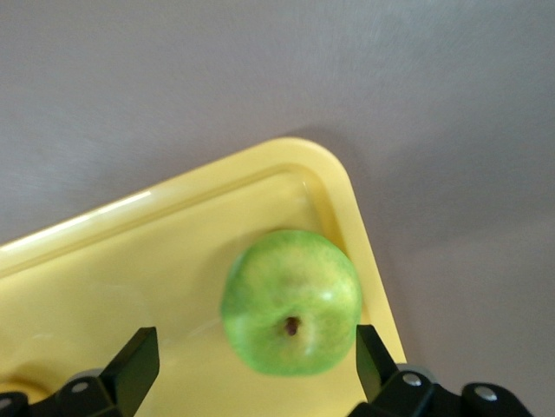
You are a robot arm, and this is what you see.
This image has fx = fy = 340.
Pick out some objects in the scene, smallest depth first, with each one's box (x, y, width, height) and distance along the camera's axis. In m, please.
1. green apple: [221, 230, 141, 145], 0.167 m
2. yellow plastic tray: [0, 138, 405, 279], 0.218 m

